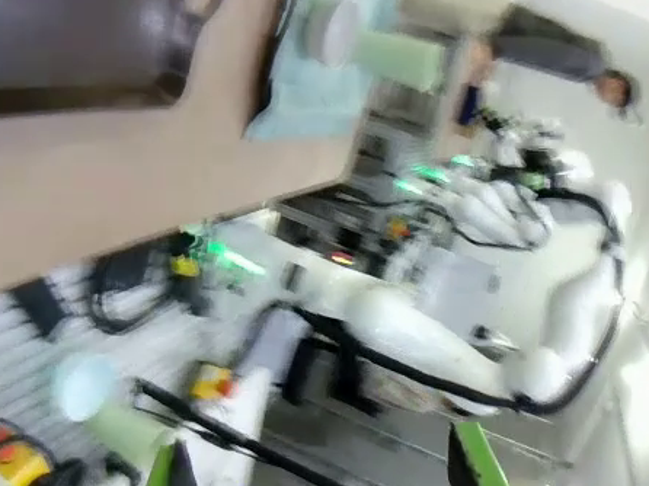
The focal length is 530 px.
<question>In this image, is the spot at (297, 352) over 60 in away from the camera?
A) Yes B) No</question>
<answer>A</answer>
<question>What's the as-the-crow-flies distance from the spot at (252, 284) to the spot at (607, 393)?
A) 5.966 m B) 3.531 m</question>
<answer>B</answer>
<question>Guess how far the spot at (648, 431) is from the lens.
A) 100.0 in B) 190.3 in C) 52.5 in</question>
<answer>A</answer>
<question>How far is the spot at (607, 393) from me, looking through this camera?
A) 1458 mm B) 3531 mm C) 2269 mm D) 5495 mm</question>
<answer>B</answer>
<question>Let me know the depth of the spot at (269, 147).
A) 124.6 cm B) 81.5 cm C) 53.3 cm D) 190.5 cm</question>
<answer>B</answer>
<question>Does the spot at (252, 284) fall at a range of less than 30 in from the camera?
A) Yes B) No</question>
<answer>B</answer>
